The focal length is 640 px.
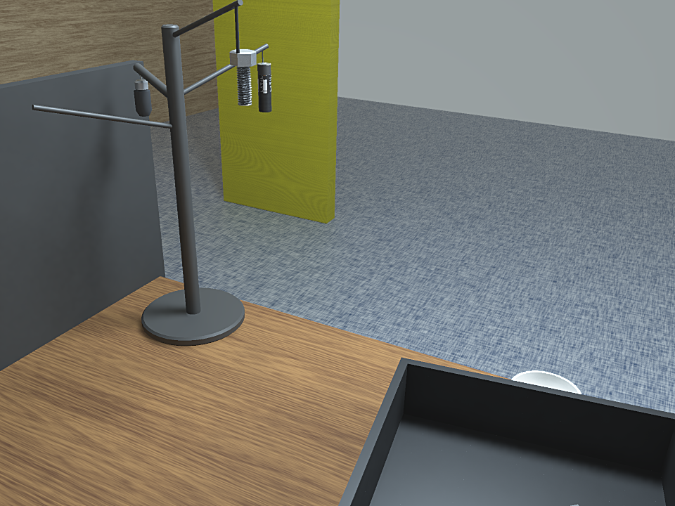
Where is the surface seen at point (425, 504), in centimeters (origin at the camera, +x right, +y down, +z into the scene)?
(8.7, 25.0, 64.1)

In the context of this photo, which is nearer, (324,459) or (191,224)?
(324,459)

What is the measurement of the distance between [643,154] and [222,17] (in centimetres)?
284.8

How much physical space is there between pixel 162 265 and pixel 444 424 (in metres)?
0.554

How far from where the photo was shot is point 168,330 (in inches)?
35.27

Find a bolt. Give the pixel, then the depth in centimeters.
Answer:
[243,73], 70.3 centimeters

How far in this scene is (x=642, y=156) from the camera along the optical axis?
13.525ft

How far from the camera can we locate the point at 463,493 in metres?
0.655

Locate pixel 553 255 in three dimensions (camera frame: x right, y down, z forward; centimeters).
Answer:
(91.8, 1.0, 274.5)

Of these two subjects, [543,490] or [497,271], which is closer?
[543,490]

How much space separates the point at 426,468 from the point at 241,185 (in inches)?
101.35

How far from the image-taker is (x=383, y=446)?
0.664m

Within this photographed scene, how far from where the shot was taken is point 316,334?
0.923 metres

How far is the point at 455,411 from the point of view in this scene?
740 mm

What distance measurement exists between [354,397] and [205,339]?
0.230 meters

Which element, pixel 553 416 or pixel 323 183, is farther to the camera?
pixel 323 183

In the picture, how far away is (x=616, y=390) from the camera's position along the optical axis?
1908 millimetres

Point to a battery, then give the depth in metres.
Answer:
(264, 87), 0.886 metres

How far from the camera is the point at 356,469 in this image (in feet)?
1.915
